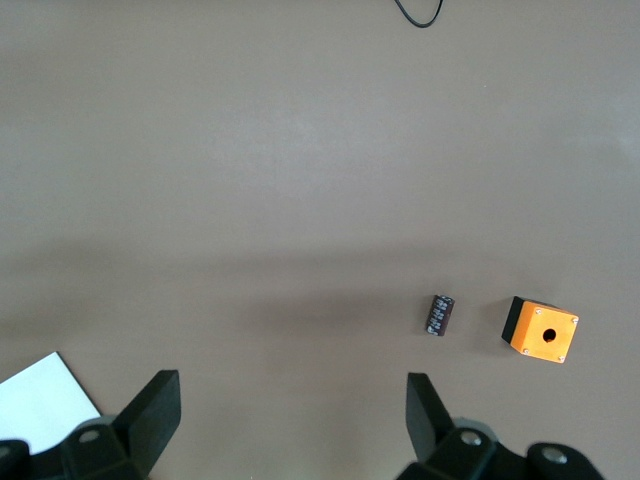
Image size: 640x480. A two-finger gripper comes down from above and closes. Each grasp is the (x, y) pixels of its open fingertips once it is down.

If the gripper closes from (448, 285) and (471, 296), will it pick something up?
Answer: No

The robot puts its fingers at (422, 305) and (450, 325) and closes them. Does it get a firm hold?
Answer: Yes

